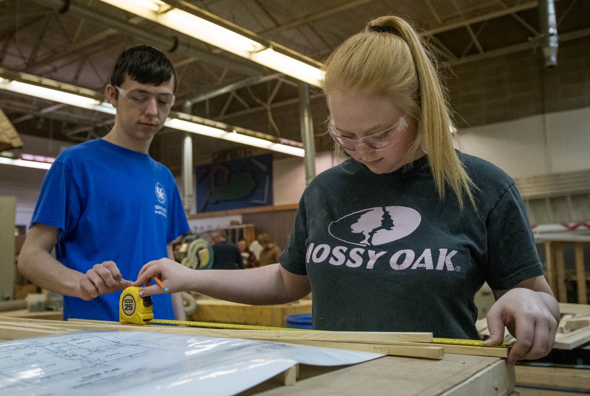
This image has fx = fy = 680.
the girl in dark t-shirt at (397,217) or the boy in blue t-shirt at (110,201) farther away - the boy in blue t-shirt
